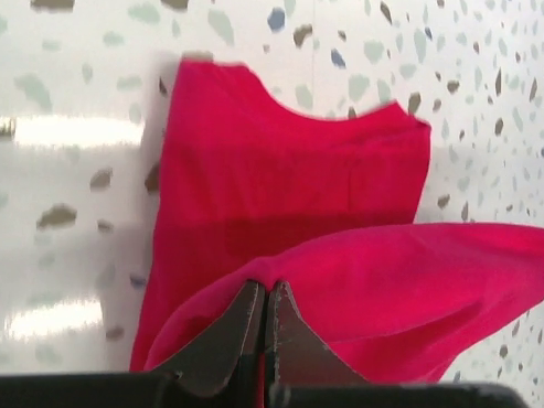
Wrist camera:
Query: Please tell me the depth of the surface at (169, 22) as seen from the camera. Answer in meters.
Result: It's roughly 0.247 m from the lens.
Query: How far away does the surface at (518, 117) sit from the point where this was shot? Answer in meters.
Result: Close to 0.462 m.
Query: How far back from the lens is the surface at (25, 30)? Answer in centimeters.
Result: About 21.1 cm from the camera.
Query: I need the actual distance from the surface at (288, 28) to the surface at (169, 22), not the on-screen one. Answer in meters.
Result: It's about 0.083 m.
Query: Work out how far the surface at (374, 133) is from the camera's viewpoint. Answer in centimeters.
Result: Estimated at 33.7 cm.
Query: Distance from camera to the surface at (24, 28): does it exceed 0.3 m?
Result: No.
